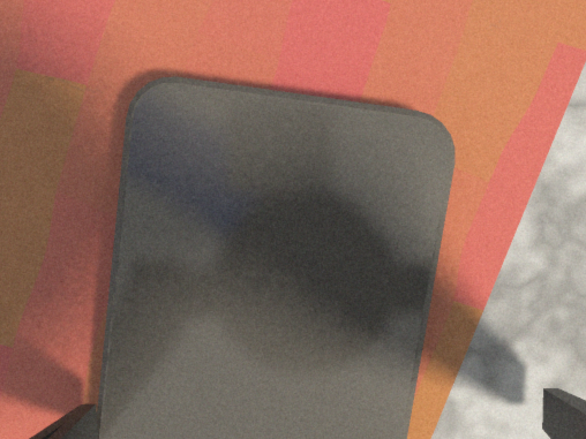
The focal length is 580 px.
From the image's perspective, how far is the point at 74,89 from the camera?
13.6cm

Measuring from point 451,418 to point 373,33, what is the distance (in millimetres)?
99

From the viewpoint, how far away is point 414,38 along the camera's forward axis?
137 mm

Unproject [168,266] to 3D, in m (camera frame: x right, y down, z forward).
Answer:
(-0.029, 0.011, 0.134)

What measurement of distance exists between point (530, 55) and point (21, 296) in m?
0.136

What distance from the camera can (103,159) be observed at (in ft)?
0.454

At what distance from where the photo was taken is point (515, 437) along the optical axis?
0.493ft

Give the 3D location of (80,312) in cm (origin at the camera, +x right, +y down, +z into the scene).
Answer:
(-5.3, 2.3, 14.3)

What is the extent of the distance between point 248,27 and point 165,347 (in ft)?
0.255

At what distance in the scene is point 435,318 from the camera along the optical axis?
5.71 inches

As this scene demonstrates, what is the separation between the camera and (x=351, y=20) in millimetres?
136

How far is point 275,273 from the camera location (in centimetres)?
13.4

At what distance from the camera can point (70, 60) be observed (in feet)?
0.445
